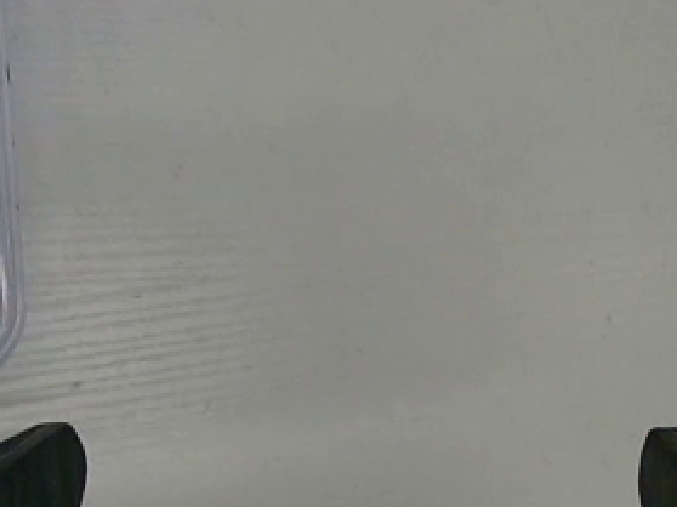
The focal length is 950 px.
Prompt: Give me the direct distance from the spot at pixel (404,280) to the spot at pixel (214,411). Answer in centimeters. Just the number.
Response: 8.7

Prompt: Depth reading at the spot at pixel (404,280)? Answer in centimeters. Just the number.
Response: 36.4

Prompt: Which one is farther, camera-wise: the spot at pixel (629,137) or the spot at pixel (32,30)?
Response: spot at pixel (629,137)

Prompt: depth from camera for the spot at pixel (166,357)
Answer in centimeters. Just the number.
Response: 33.3

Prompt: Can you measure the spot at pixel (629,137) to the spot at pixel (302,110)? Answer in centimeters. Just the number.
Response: 14.4

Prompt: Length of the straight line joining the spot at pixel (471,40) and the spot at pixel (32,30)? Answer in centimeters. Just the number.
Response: 16.8

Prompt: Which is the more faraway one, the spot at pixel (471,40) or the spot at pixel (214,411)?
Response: spot at pixel (471,40)

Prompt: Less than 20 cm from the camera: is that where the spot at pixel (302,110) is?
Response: no

